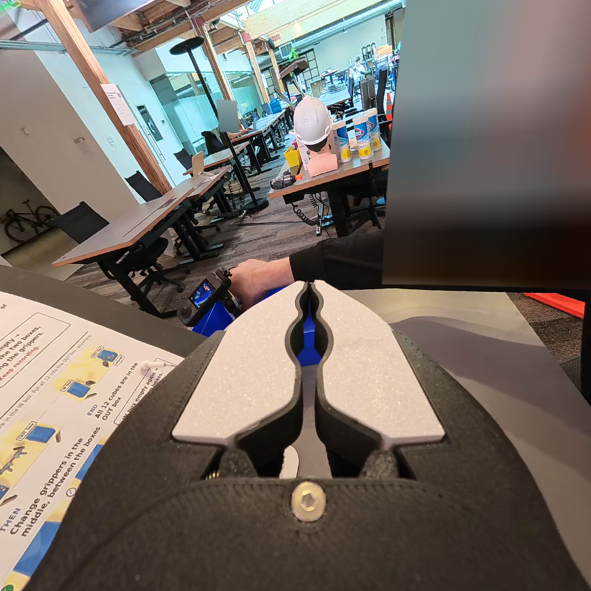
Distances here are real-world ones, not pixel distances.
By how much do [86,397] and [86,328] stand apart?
0.272 feet

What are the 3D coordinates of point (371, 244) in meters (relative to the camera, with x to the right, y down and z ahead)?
(0.137, -0.091, 0.496)

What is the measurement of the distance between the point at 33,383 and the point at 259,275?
1.178 feet

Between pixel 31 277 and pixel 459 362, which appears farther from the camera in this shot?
pixel 459 362

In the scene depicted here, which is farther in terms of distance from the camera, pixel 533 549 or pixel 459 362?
pixel 459 362

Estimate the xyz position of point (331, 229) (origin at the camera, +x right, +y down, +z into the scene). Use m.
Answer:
(0.383, -0.692, 2.940)

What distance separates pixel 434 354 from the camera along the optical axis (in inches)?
18.26

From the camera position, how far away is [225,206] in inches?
170.76

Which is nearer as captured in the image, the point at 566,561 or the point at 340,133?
the point at 566,561

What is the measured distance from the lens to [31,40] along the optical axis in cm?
480.0

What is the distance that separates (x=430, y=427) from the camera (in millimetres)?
62

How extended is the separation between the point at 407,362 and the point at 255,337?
48 millimetres

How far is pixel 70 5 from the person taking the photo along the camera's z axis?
13.504 ft

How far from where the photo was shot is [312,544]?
42 mm

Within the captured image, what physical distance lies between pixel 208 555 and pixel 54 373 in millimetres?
331

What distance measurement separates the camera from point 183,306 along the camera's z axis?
1.814ft

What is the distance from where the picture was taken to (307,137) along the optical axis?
156.6 centimetres

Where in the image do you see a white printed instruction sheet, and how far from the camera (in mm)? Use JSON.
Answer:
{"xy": [46, 403], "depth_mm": 266}
